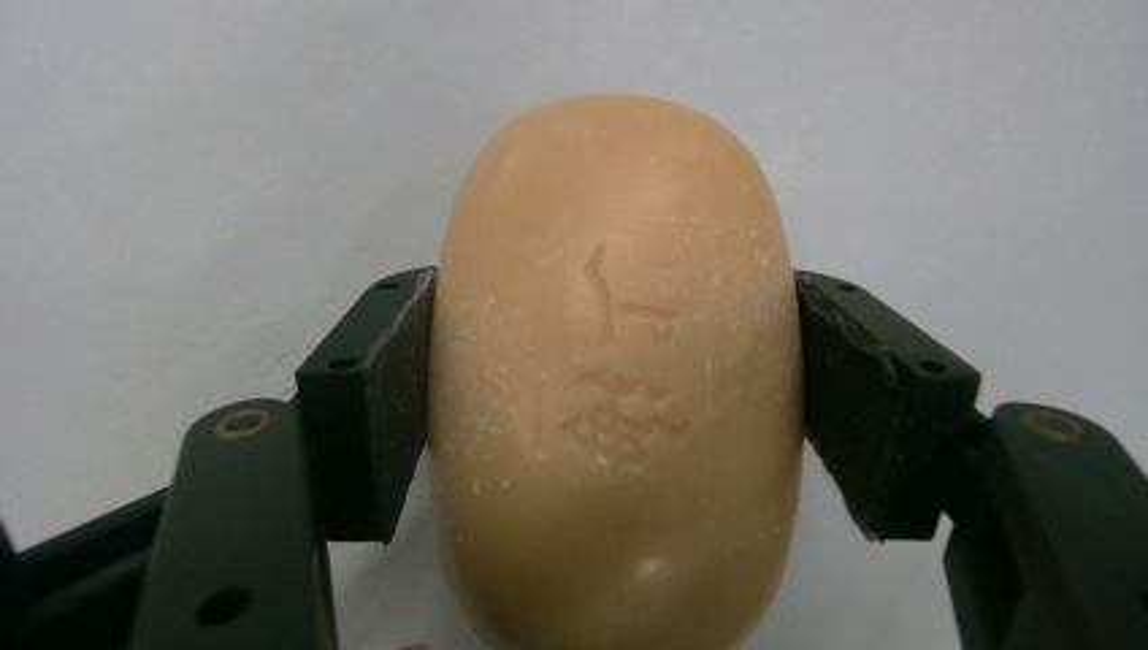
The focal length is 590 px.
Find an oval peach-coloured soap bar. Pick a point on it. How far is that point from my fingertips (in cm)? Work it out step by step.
Where the fingertips would meet: pixel (600, 299), depth ≈ 10.8 cm
Oval peach-coloured soap bar: pixel (615, 345), depth ≈ 7.9 cm
Ahead = object depth - fingertip depth = 7.9 - 10.8 = -2.9 cm
Right of the fingertips ≈ 0.1 cm
Down from the fingertips ≈ 0.7 cm
Straight-line distance = √(ahead² + right² + down²) = √((-2.9)² + 0.1² + 0.7²) = 3.0 cm
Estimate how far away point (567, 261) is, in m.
0.083
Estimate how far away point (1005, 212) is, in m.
0.136
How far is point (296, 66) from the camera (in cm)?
13.3
